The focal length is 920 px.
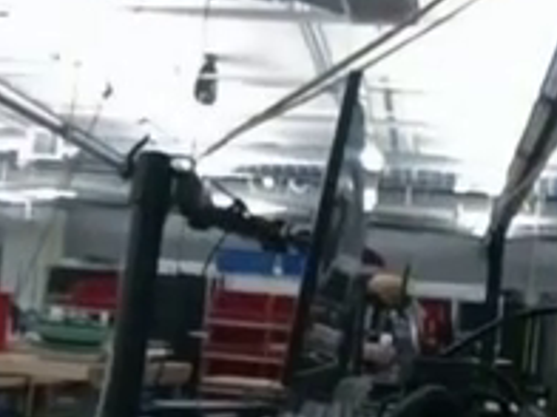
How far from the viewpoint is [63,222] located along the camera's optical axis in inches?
207.33

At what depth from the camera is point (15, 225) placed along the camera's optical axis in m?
5.252

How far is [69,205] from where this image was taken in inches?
209.63

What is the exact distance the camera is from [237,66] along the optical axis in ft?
17.771

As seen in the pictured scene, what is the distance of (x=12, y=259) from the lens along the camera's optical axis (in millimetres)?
5199

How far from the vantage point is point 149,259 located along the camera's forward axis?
1.295 meters

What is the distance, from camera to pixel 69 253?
5.201 metres

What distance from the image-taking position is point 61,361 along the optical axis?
2761mm

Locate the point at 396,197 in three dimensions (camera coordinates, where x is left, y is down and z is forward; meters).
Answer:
(-0.651, -0.051, 5.129)

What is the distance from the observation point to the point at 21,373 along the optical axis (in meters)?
2.724
